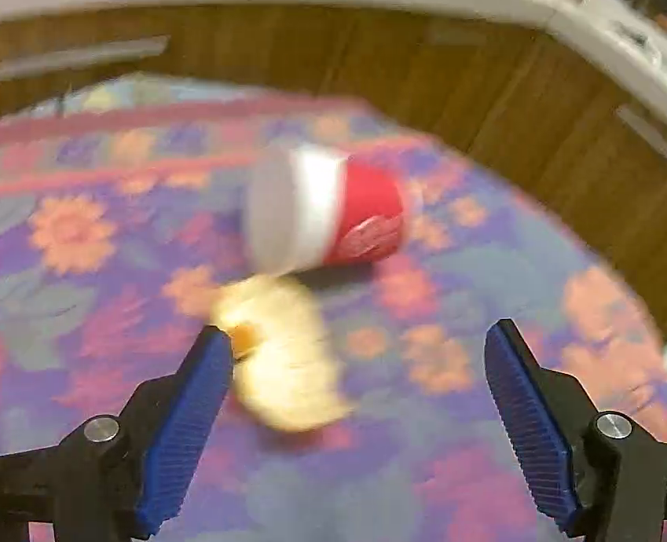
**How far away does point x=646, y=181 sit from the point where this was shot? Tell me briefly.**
68.1 centimetres or so.

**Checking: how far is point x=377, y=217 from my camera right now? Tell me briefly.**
Around 24.2 centimetres.

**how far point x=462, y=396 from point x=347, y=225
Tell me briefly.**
About 10.9 centimetres, straight-line.

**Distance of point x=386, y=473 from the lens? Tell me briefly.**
Approximately 20.8 centimetres.

